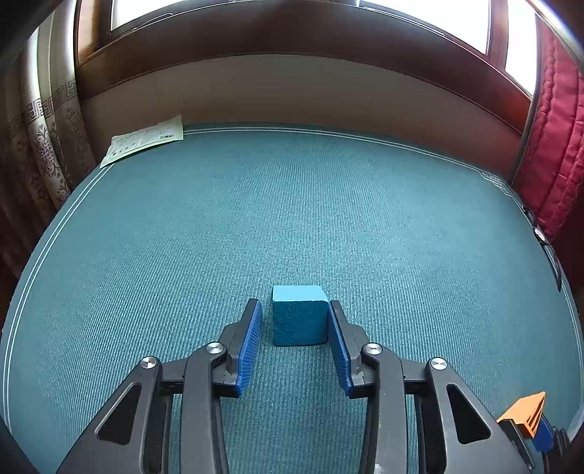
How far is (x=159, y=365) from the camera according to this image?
6.3cm

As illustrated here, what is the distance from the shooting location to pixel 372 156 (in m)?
0.264

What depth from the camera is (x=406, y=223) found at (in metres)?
0.187

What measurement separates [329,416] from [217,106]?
442 mm

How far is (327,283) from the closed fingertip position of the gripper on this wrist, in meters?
0.030

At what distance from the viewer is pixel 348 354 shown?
0.075m

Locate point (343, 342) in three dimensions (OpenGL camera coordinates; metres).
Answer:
(0.021, -0.039, -0.084)

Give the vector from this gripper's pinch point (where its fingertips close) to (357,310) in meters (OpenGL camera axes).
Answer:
(0.041, -0.005, -0.002)

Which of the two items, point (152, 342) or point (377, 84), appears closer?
point (152, 342)

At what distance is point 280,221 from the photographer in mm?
178

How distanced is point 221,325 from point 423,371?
4.22 inches

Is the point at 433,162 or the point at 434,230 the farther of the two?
the point at 433,162

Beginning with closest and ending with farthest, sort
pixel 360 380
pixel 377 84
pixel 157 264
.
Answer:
pixel 360 380 < pixel 157 264 < pixel 377 84

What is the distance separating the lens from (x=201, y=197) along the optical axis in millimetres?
192

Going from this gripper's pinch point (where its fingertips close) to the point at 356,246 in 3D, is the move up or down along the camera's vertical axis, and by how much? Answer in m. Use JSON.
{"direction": "up", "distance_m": 0.035}

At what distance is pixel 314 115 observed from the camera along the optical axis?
341 millimetres

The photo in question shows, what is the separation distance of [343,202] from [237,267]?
111 millimetres

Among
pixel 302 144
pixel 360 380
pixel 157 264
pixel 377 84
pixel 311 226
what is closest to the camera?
pixel 360 380

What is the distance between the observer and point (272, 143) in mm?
268

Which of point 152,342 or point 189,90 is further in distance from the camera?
point 189,90

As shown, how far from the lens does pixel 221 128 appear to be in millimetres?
302

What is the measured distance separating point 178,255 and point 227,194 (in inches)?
2.98

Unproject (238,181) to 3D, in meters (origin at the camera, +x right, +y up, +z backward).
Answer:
(-0.053, 0.064, -0.210)

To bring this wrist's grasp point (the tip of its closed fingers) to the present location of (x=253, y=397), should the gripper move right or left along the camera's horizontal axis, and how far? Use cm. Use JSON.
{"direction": "left", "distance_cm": 2.0}

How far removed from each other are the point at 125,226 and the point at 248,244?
0.124 metres

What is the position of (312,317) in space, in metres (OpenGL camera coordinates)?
(0.011, -0.037, -0.114)

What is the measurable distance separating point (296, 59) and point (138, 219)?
13.16 inches
